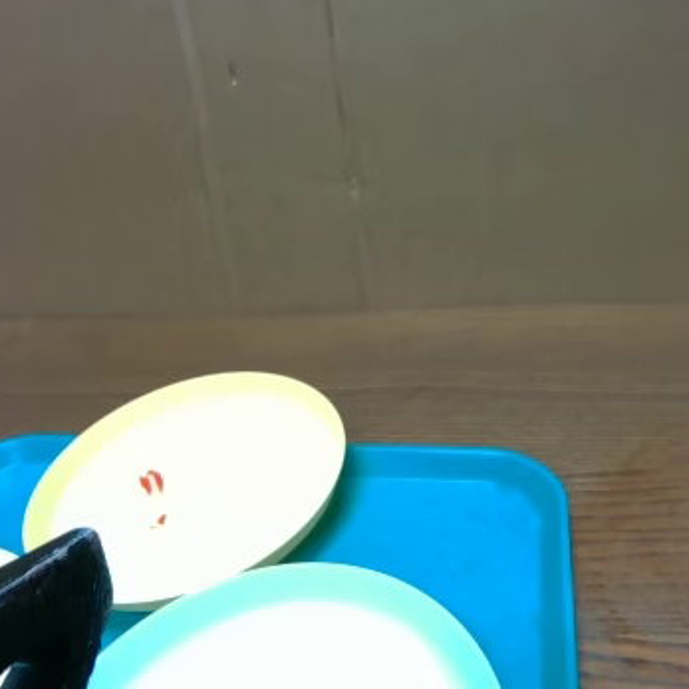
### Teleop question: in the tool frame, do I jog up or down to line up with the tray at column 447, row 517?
Down.

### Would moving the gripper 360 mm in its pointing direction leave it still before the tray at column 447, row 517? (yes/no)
No.

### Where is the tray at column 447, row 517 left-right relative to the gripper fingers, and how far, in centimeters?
1.8 cm to the right.

